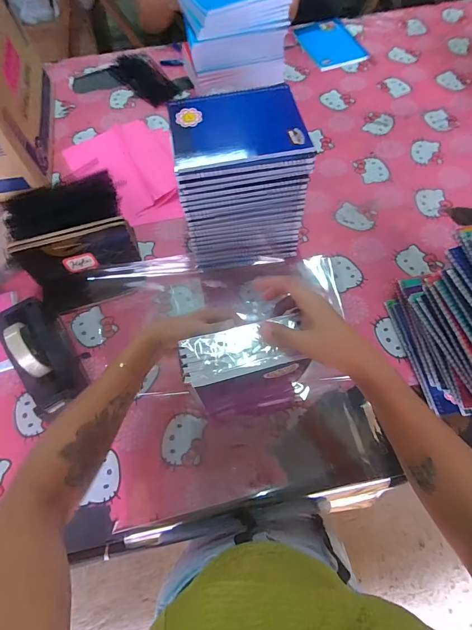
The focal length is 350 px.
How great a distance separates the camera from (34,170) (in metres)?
0.750

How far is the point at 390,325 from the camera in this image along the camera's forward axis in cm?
63.4

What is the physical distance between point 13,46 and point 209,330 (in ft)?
2.660

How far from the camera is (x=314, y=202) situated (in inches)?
30.09

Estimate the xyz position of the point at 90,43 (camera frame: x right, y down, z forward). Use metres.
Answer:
(-0.837, -1.567, 2.005)

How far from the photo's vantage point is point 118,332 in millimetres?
647

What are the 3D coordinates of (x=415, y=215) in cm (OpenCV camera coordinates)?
(38.8, -21.4, 74.9)

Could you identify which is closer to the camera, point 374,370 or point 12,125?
point 374,370

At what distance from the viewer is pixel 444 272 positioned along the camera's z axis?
1.552 feet

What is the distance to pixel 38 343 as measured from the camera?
56.0 cm

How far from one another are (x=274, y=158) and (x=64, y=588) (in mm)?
528

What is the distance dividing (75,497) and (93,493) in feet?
0.675

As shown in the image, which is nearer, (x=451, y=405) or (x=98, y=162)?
(x=451, y=405)

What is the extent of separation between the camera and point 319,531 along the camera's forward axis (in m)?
0.639

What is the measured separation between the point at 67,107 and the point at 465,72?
108.6cm

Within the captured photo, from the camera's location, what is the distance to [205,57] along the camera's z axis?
748 millimetres

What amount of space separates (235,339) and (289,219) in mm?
296

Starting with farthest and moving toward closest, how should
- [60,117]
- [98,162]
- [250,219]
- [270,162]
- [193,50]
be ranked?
[60,117]
[98,162]
[193,50]
[250,219]
[270,162]

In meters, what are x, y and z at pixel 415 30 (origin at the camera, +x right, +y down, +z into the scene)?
(0.532, -0.841, 1.028)

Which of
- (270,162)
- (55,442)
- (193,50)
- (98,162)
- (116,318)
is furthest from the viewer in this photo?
(98,162)

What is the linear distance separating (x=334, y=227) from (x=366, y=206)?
3.86 inches

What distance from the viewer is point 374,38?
1029mm

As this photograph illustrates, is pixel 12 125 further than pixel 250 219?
Yes
